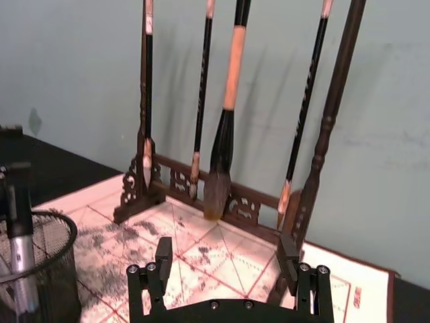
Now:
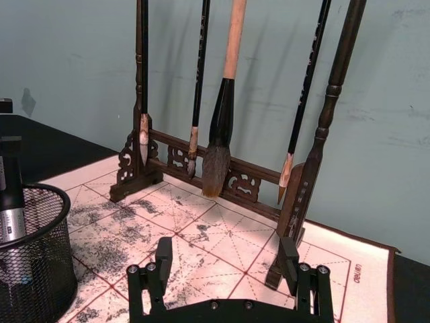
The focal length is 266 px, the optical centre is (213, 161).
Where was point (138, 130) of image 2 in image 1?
[141, 154]
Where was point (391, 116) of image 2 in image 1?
[386, 141]
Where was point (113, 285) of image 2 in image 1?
[116, 310]
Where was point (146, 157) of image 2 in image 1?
[149, 180]
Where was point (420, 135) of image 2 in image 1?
[414, 160]
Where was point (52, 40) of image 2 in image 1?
[60, 65]
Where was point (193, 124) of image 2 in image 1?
[195, 150]
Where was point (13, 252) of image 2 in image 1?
[21, 280]
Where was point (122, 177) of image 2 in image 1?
[126, 200]
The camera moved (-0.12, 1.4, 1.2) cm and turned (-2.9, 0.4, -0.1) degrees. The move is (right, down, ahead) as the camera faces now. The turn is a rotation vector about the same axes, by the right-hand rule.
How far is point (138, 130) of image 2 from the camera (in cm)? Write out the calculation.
Match in image 1: (141, 154)
Lens distortion: small
With the camera's turn undone = (141, 154) rotated by (2.9, -0.4, 0.1) degrees = (139, 140)
Shift in y = 140 - 130 = 10 px
Pixels from centre = 140 - 161 = -21 px
Depth = (focal length * move down - pixels from centre * move ahead) / shift = (266 * 1.4 - (-21) * 1.2) / 10 = (372.4 - (-25.2)) / 10 = 397.6 / 10 = 39.8 cm
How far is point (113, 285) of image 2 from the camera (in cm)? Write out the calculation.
Match in image 1: (116, 310)
Lens distortion: small
With the camera's turn undone = (116, 310) rotated by (2.9, -0.4, 0.1) degrees = (116, 293)
Shift in y = 293 - 285 = 8 px, too small to triangulate
Depth by eye ≈ 26.6 cm
